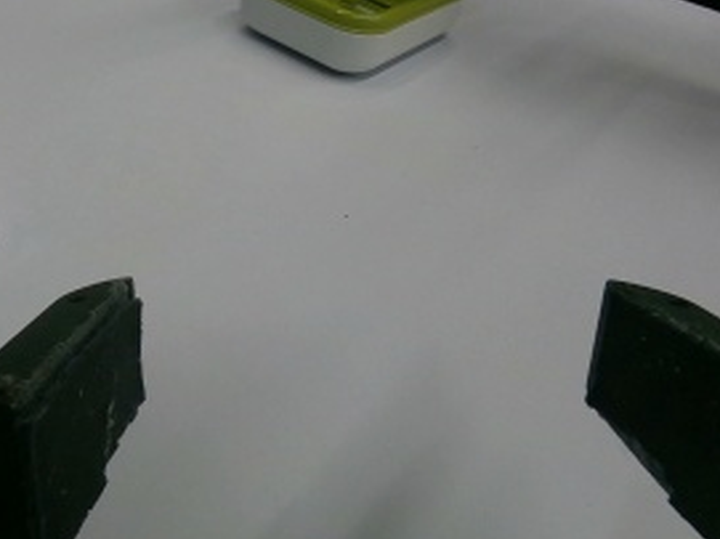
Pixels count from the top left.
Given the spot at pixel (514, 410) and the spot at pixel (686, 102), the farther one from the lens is the spot at pixel (686, 102).
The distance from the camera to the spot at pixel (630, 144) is 13.1 in.
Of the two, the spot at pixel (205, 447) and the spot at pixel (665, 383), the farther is the spot at pixel (205, 447).
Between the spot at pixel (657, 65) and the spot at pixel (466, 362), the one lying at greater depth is the spot at pixel (657, 65).
